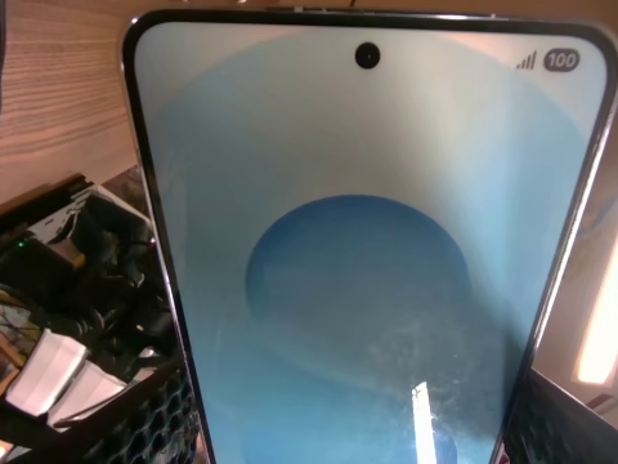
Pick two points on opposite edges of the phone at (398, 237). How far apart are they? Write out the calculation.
True size ≈ 7.7 cm
Edge pixels: (157, 237), (572, 237)
Size in the image = 572 − 157 = 415 px
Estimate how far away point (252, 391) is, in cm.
9.2
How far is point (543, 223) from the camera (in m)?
0.075
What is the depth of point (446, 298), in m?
0.082
